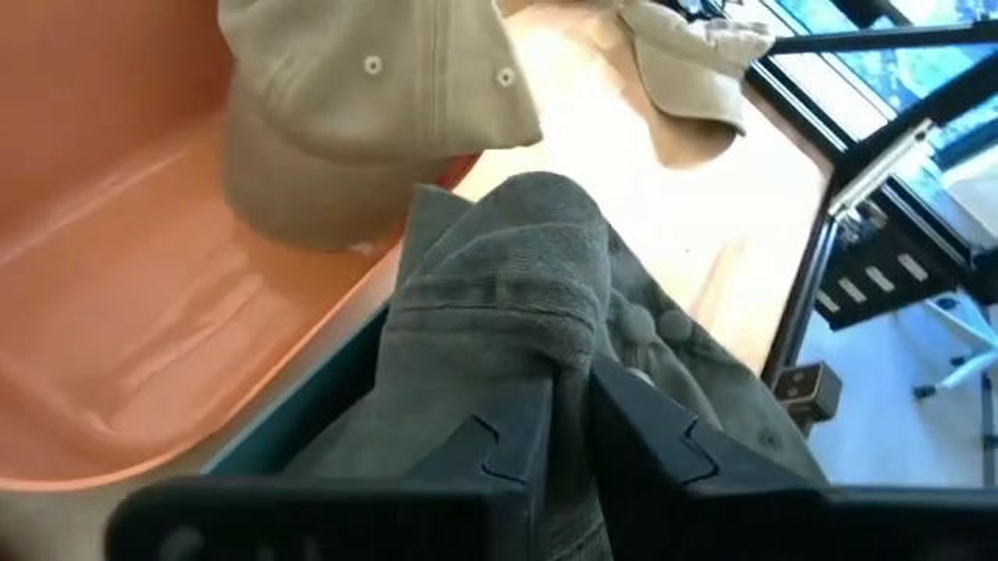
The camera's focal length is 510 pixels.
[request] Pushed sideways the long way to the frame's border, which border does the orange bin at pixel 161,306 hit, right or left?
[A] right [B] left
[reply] [A]
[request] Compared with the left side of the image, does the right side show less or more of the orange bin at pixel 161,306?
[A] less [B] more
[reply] [A]
